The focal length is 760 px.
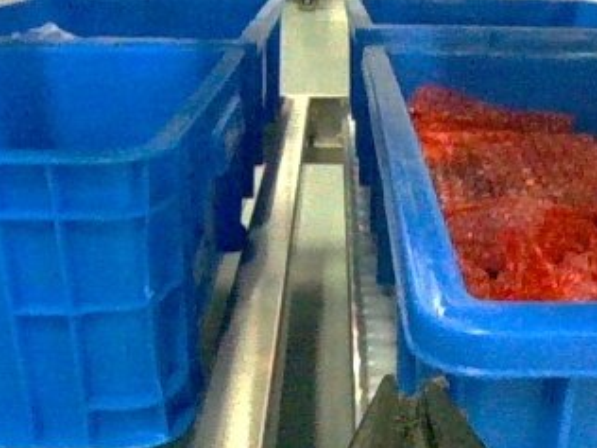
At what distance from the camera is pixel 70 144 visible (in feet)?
2.249

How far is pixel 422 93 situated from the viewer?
0.647 m

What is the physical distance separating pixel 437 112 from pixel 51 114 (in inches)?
13.25

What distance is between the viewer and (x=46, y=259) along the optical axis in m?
0.353

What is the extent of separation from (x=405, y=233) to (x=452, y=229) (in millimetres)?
216

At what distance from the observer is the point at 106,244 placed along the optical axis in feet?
1.153

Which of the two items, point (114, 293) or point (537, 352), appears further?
point (114, 293)

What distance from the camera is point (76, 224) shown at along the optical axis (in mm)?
346

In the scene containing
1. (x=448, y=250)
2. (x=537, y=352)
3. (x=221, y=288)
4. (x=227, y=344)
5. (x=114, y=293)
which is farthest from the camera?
(x=221, y=288)

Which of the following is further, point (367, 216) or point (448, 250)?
point (367, 216)

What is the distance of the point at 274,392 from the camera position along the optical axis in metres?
0.430

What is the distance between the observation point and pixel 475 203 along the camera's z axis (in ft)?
1.605

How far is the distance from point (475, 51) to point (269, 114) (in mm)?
304

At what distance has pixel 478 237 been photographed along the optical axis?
44.3 centimetres

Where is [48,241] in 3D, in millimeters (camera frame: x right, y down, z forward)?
(-114, 8, 349)

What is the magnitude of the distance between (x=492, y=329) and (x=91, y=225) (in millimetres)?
209

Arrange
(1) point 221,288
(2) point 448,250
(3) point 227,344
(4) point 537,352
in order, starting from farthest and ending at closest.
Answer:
(1) point 221,288
(3) point 227,344
(2) point 448,250
(4) point 537,352

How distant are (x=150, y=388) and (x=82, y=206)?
4.08 inches

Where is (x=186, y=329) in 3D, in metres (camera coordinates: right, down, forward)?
(-0.060, 0.056, 0.405)

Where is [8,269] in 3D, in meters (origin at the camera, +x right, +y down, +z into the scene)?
(-0.133, 0.021, 0.352)

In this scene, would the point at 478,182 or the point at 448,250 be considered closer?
the point at 448,250

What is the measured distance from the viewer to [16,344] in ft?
1.207

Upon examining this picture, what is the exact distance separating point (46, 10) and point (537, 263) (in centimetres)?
88.8
